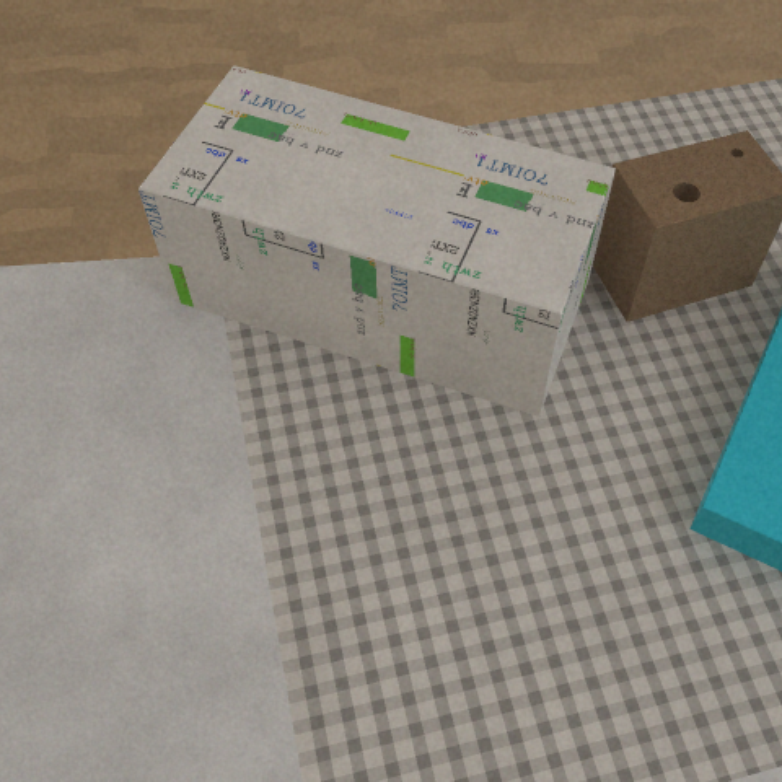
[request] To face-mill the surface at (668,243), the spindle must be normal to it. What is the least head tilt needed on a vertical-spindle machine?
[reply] about 90 degrees
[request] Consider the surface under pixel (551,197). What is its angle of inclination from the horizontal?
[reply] about 0 degrees
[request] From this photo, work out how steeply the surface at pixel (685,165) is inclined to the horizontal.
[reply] about 0 degrees
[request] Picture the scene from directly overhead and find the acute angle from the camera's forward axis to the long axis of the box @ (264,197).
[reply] about 67 degrees
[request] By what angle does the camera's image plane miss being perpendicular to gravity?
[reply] about 34 degrees
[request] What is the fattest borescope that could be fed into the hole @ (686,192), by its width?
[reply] about 1.4 cm
